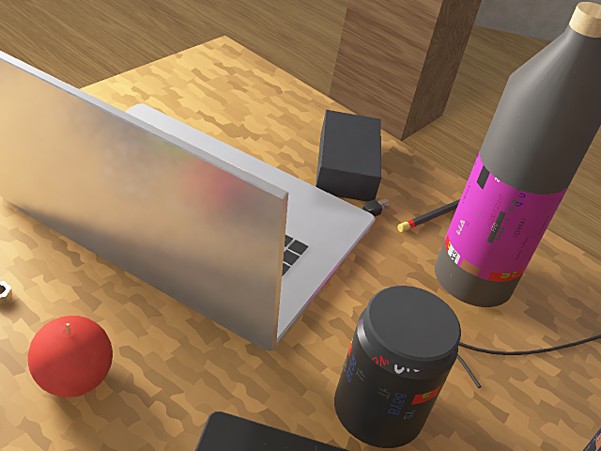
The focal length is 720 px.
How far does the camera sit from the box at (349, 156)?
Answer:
About 33.1 inches
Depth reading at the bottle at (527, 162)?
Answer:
About 24.6 inches
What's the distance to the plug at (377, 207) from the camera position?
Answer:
About 32.3 inches
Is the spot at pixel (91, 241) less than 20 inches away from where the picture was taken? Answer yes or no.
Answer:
No
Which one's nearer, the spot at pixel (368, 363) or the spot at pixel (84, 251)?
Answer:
The spot at pixel (368, 363)
